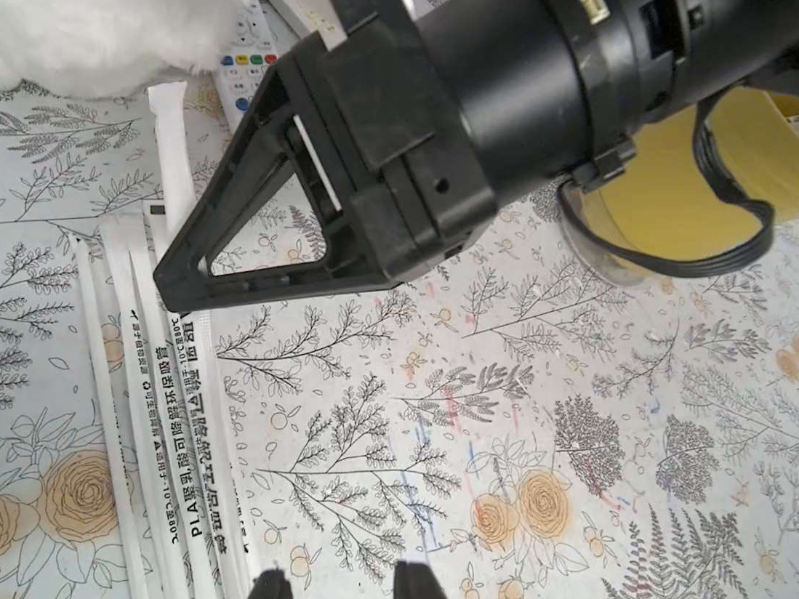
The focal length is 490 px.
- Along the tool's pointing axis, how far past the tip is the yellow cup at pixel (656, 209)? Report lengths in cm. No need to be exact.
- Roughly 27 cm ahead of the tips.
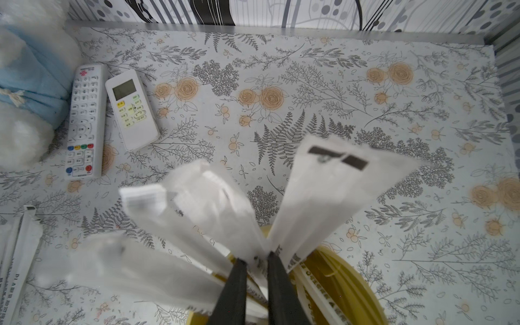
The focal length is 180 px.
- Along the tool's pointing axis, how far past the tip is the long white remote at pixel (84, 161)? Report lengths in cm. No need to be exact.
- Roughly 18 cm ahead of the tips.
